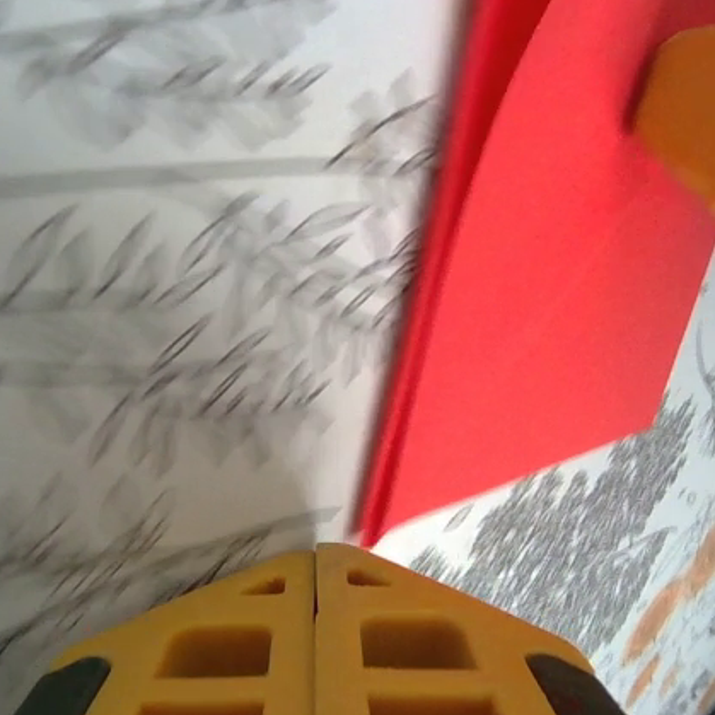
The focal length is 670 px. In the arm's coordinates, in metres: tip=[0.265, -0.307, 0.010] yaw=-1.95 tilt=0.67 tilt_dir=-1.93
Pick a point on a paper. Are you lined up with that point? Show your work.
Paper: pixel (548, 280)
Spot straight below the gripper: (308, 574)
Offset right in the picture ≈ 0.047 m
Offset up in the picture ≈ 0.033 m
Picture right, in the arm's axes = (cos(yaw), sin(yaw)) = (cos(-1.95), sin(-1.95)) = (-0.370, -0.929)
Picture up, in the arm's axes = (-sin(yaw), cos(yaw)) = (0.929, -0.370)
Move = offset right × picture right + offset up × picture up = 0.047 × (-0.370, -0.929) + 0.033 × (0.929, -0.370) = (0.013, -0.056) m
New position = tip + move = (0.265, -0.307) + (0.013, -0.056) = (0.278, -0.363) m
Length of the move = √(0.013² + (-0.056)²) = 0.057 m
Lined up (within 0.02 m)? 0.057 ≥ 0.02, so no
